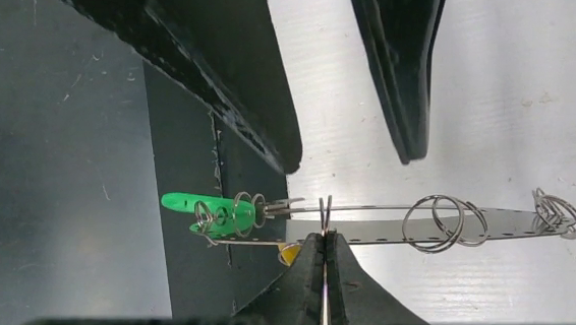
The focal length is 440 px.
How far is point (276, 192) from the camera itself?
0.37m

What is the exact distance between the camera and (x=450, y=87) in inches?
12.53

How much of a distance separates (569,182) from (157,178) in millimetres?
339

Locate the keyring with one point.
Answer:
[448, 223]

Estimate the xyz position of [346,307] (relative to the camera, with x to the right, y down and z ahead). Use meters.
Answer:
(0.011, 0.028, 0.082)

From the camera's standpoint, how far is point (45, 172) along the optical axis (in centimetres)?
46.3

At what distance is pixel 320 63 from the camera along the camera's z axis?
0.35 metres

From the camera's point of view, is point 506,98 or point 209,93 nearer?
point 209,93

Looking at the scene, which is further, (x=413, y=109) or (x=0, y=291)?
(x=0, y=291)

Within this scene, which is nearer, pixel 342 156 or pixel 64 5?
pixel 342 156

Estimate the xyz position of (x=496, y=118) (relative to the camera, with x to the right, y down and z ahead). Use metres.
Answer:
(0.150, -0.032, 0.306)

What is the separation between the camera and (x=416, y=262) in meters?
0.33

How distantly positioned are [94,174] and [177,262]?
12.2 cm

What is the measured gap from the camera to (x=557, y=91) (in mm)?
292

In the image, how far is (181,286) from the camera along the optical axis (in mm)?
404

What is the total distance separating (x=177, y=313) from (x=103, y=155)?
165mm

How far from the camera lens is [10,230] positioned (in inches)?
18.97

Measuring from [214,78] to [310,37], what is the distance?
268 millimetres
